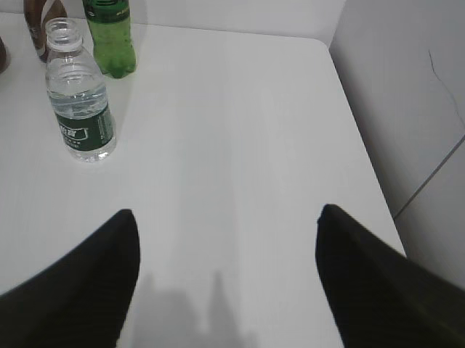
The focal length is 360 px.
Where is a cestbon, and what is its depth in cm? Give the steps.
Position in the image: (78, 94)
Opposite edges: (53, 20), (100, 159)
Size in the image = sqrt((100 - 53)^2 + (159 - 20)^2) = 147 px
Physical size ≈ 16.0 cm
Depth = focal length * physical size / size in the image = 360 * 16.0 / 147 = 39.2 cm
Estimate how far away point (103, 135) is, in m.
0.41
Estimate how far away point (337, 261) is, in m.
0.10
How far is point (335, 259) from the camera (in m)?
0.10
